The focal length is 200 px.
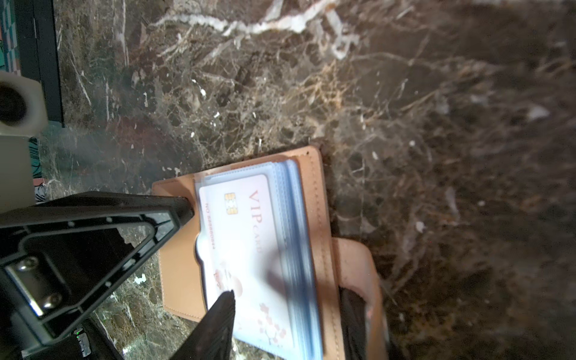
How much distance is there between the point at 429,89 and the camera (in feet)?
0.236

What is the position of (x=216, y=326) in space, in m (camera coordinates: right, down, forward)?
(-0.024, 0.046, 0.070)

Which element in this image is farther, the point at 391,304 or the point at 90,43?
the point at 90,43

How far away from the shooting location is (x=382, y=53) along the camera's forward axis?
7.9 centimetres

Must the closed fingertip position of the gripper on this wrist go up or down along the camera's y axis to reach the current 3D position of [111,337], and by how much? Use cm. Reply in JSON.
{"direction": "down", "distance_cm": 16.3}

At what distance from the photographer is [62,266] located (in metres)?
0.108

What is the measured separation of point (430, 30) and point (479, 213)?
0.061m

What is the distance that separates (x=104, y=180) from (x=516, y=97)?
353 mm

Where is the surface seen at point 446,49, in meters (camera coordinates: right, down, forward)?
(0.054, -0.044, 0.069)

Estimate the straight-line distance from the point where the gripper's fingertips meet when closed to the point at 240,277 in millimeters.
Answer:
31

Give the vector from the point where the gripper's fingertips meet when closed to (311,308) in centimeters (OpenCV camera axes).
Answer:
(1.3, 0.3, 0.1)

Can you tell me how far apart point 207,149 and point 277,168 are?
69mm

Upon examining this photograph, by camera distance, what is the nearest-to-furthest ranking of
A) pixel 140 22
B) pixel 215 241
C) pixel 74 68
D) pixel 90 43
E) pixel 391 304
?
1. pixel 391 304
2. pixel 215 241
3. pixel 140 22
4. pixel 90 43
5. pixel 74 68

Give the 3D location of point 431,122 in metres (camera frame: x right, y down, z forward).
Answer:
(0.053, -0.022, 0.073)

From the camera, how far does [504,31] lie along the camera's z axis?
0.061 m

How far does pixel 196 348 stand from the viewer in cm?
6.1

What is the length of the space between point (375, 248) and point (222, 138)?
106 mm

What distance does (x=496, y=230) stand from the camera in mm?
66

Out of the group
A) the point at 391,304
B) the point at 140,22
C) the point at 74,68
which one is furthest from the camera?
the point at 74,68

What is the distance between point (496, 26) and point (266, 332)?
0.148m

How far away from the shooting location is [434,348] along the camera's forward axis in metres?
0.079

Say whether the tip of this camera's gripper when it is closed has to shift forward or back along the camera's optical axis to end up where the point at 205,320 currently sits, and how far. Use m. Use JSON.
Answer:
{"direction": "back", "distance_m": 0.022}

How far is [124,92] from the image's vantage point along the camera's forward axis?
7.84 inches

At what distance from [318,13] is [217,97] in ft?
0.241

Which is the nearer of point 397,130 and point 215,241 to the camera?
point 397,130

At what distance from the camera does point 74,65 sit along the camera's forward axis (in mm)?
268
